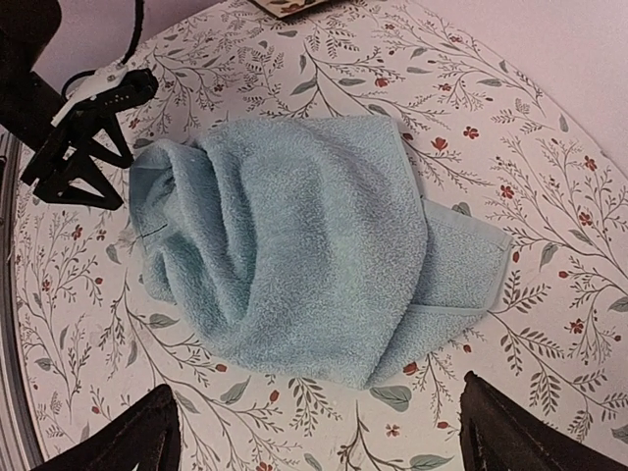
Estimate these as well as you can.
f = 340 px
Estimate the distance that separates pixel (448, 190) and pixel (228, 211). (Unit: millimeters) Looks like 193 millimeters.
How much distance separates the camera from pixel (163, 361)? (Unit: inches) Approximately 10.1 inches.
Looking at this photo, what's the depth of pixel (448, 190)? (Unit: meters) Roughly 0.285 meters from the viewpoint.
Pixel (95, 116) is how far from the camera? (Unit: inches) The depth is 9.1 inches.
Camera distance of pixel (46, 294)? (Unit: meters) It's roughly 0.301 meters from the lens.
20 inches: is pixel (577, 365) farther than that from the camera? No.
